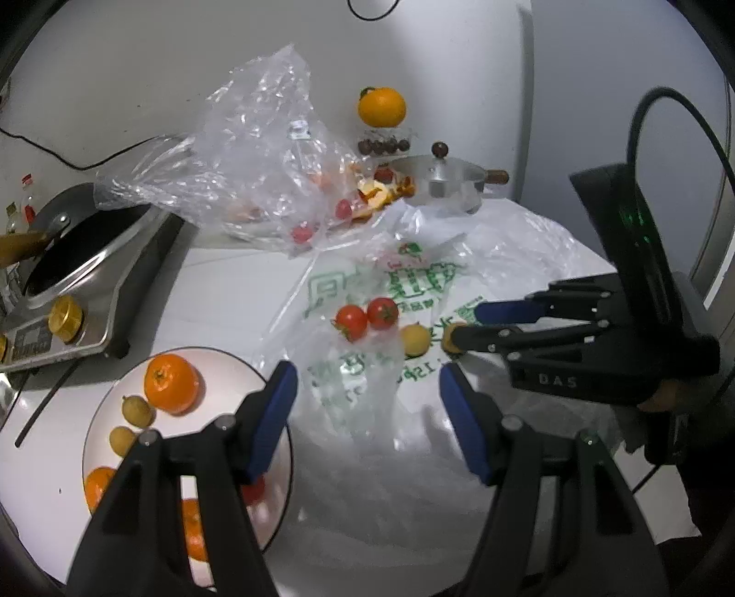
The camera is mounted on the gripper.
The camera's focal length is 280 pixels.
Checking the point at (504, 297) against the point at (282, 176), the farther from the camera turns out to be the point at (282, 176).
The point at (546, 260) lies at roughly 26.5 cm from the camera.
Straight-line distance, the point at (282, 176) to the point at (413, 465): 32.4 cm.
